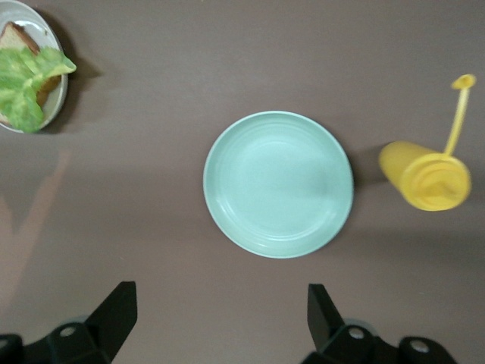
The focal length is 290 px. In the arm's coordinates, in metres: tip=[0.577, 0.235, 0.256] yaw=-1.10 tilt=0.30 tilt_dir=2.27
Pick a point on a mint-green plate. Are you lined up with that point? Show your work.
Mint-green plate: at (278, 185)
Spot straight below the gripper: (287, 193)
Error right in the picture ≈ -0.013 m
Error up in the picture ≈ 0.011 m
Picture right, in the arm's axes = (cos(yaw), sin(yaw)) = (cos(-1.10), sin(-1.10)) = (0.454, -0.891)
Picture up, in the arm's axes = (-sin(yaw), cos(yaw)) = (0.891, 0.454)
Move = error right * picture right + error up * picture up = -0.013 * (0.454, -0.891) + 0.011 * (0.891, 0.454) = (0.004, 0.017) m
Target = tip + move = (0.577, 0.235) + (0.004, 0.017) = (0.581, 0.252) m
Length of the move = sqrt(0.004^2 + 0.017^2) = 0.017 m
Lined up (within 0.02 m)? 0.017 < 0.02, so yes
